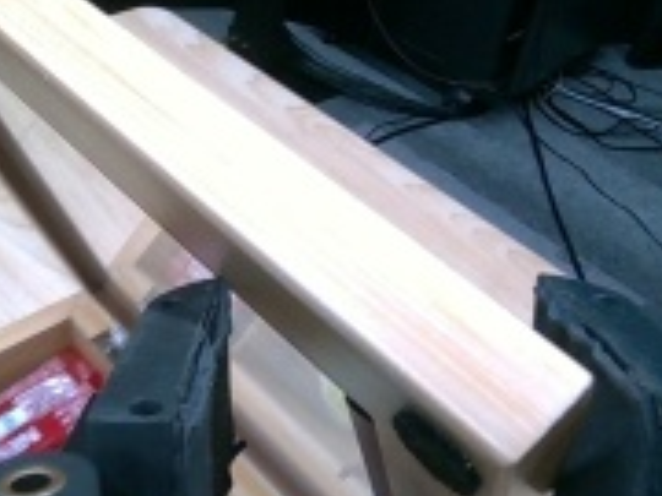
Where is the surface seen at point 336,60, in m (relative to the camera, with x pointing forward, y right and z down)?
(1.815, 0.011, -0.419)

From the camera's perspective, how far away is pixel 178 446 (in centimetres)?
7.0

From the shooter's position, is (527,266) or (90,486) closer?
(90,486)

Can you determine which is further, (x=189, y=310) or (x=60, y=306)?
(x=60, y=306)

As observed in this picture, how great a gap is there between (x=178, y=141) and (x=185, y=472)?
4.0cm

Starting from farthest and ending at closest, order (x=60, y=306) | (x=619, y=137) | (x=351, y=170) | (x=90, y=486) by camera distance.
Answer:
(x=619, y=137), (x=351, y=170), (x=60, y=306), (x=90, y=486)

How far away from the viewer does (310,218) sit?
0.087 meters

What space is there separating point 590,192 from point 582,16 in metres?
0.431

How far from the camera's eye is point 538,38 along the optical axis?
5.717 feet

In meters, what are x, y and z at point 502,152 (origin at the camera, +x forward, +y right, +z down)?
(1.798, 0.379, -0.211)

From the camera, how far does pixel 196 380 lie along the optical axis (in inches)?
3.11

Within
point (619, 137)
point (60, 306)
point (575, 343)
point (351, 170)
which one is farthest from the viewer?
point (619, 137)

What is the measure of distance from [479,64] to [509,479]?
174.5cm

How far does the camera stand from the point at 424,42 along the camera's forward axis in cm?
175.1

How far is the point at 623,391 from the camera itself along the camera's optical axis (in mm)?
76

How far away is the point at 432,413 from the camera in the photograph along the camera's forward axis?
7.6cm

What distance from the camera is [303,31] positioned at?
5.990 ft

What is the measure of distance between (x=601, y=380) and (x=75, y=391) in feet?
0.965

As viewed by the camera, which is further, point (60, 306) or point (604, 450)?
point (60, 306)

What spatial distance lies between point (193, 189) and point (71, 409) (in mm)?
263

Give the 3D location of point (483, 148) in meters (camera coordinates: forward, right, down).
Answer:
(1.797, 0.338, -0.219)

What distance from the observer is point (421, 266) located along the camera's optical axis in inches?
3.31
